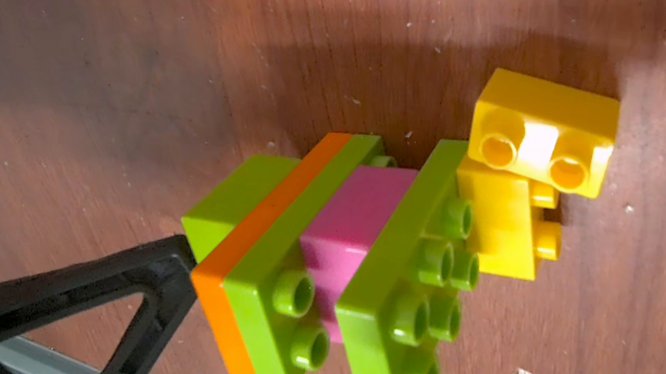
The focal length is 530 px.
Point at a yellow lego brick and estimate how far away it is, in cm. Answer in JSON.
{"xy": [545, 127], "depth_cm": 11.8}
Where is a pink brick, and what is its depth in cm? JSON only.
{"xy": [346, 228], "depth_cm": 12.6}
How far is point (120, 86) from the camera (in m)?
0.203
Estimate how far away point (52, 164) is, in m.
0.249
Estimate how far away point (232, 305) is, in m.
0.119
